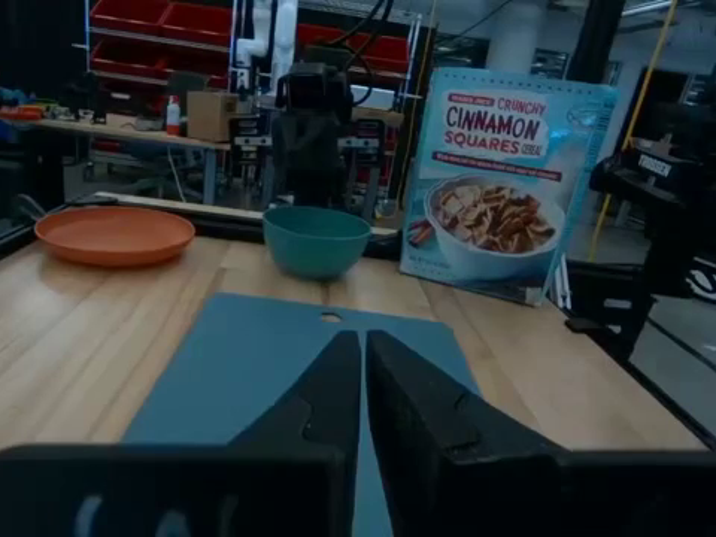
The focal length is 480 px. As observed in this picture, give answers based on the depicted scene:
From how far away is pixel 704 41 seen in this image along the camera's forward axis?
4888mm

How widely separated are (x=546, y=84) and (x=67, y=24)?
423.1 centimetres

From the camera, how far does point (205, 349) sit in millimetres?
438

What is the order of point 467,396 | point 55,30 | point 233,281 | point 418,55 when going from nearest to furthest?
point 467,396
point 233,281
point 55,30
point 418,55

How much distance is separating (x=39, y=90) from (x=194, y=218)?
11.060ft

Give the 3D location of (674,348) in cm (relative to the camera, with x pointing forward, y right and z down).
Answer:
(279.8, 176.6, 44.7)

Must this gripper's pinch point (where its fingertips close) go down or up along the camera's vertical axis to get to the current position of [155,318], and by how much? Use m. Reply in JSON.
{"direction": "down", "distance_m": 0.031}

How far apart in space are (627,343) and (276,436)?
926mm

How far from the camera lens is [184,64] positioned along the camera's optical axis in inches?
152.57

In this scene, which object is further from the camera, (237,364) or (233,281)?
(233,281)

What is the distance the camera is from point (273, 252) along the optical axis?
638mm

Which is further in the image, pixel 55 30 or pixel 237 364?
pixel 55 30

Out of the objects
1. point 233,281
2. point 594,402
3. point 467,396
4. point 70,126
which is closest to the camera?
point 467,396

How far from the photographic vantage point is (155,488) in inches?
1.35

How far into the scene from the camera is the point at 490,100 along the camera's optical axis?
2.036 ft

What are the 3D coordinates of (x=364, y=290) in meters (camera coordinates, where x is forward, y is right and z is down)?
(0.644, 0.008, 0.029)

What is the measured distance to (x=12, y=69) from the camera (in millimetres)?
3465

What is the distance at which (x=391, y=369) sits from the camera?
0.280 feet

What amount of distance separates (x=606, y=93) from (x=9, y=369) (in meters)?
0.677

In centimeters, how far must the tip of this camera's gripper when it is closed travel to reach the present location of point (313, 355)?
36.1

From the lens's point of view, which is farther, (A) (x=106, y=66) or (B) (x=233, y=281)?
(A) (x=106, y=66)

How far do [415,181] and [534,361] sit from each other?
0.953ft

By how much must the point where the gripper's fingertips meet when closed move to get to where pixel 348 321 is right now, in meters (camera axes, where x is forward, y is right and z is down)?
(0.432, -0.014, 0.039)

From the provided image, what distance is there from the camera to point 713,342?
298.4 centimetres

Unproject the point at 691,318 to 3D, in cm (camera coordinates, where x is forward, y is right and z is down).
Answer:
(333.4, 220.8, 33.3)

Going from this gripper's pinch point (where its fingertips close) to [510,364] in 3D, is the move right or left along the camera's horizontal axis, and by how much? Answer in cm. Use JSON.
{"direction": "right", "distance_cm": 15.8}

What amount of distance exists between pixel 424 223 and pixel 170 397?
0.443 m
